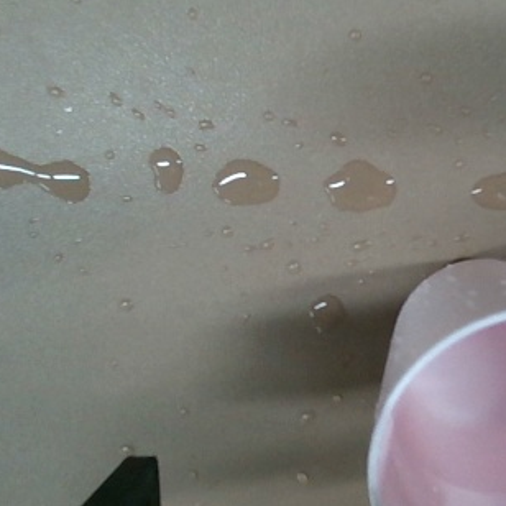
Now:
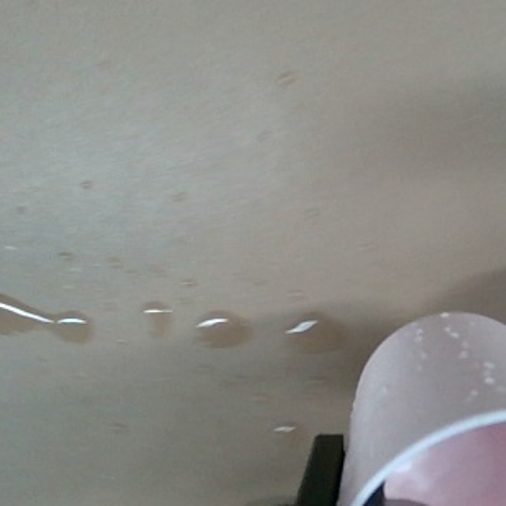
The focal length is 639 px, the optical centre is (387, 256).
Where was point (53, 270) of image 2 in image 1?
[40, 109]
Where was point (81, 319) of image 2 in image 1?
[76, 172]
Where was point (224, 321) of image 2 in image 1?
[249, 175]
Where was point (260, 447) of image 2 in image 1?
[294, 327]
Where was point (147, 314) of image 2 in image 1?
[156, 167]
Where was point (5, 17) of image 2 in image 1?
out of view
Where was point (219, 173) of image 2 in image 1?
out of view
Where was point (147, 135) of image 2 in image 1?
out of view
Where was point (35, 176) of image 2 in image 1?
out of view
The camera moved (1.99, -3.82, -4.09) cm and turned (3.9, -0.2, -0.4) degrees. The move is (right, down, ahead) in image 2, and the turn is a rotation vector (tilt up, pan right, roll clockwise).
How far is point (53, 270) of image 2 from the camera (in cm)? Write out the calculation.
Same point in image 1: (40, 109)
Lens distortion: small
With the camera's turn undone = (40, 109) rotated by (-3.9, 0.2, 0.4) degrees = (48, 152)
Disparity in y = 152 - 270 = -118 px
Pixels from centre = 152 - 256 = -104 px
Depth = (focal length × move down - pixels from centre × move ahead) / disparity = (639 × (-3.82) - (-104) × (-4.09)) / (-118) = (-2440.98 - 425.36) / (-118) = -2866.34 / (-118) = 24.3 cm
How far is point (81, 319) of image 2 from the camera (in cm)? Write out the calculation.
Same point in image 1: (76, 172)
Lens distortion: small
With the camera's turn undone = (76, 172) rotated by (-3.9, 0.2, 0.4) degrees = (81, 214)
Disparity in y = 214 - 319 = -105 px
Pixels from centre = 214 - 256 = -42 px
Depth = (focal length × move down - pixels from centre × move ahead) / disparity = (639 × (-3.82) - (-42) × (-4.09)) / (-105) = (-2440.98 - 171.78) / (-105) = -2612.76 / (-105) = 24.9 cm
